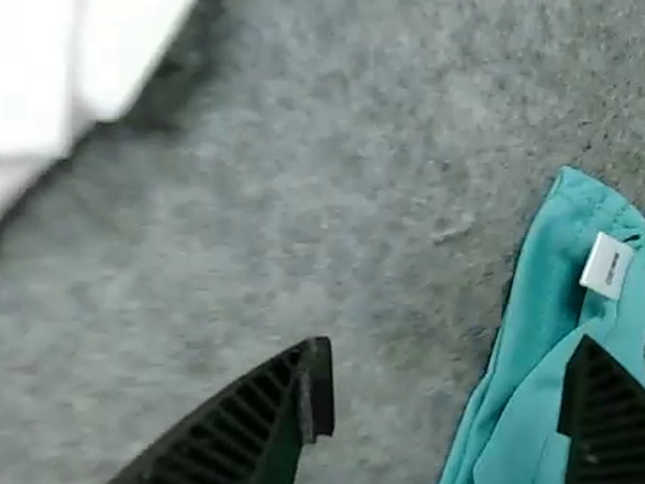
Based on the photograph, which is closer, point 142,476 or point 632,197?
point 142,476

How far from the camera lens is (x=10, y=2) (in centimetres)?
12.1

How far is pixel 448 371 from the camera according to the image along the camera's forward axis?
0.584 ft

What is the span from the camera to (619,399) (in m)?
0.104

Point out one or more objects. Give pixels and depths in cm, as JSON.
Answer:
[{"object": "small white label", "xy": [610, 267], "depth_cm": 17.3}]

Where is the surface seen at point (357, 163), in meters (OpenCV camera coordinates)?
(0.009, -0.020, 0.169)

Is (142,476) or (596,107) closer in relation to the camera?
(142,476)

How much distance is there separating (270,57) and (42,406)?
10.2 cm

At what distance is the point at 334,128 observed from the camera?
0.548ft

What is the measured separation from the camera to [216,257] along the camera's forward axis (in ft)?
0.546

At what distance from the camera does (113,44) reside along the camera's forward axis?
0.130 metres

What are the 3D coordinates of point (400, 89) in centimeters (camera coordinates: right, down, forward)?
(2.0, -3.9, 16.9)

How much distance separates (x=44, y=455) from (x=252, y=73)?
0.107m

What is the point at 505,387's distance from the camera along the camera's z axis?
178 millimetres

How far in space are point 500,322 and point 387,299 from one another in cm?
3.3

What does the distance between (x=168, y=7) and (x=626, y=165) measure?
126 millimetres

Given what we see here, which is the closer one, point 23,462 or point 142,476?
point 142,476

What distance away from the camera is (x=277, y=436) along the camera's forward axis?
0.103 meters
